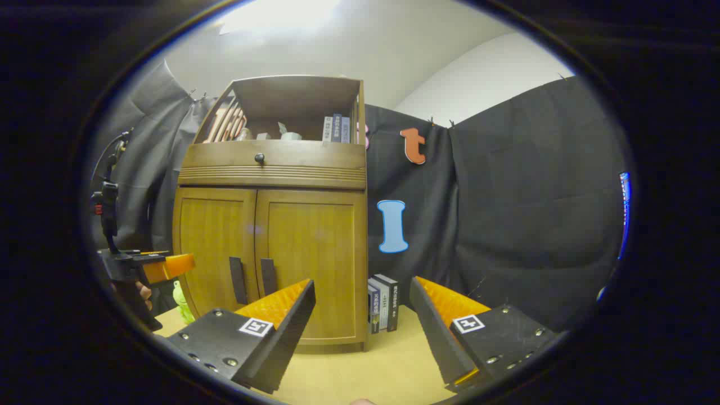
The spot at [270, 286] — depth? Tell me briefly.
The estimated depth of the spot at [270, 286] from the camera is 36.3 cm.
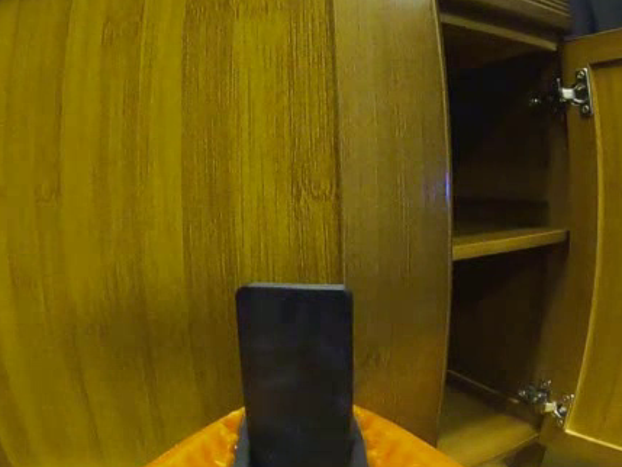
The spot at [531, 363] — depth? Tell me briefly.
The estimated depth of the spot at [531, 363] from the camera is 46.0 cm.
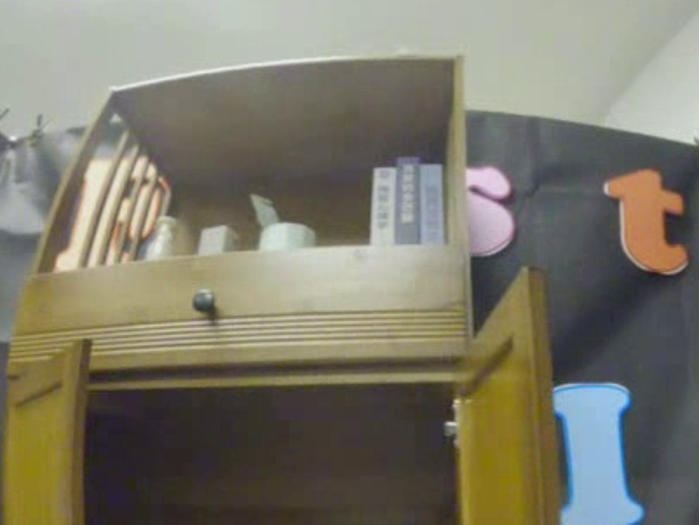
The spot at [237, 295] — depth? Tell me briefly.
The estimated depth of the spot at [237, 295] from the camera is 62.8 cm.
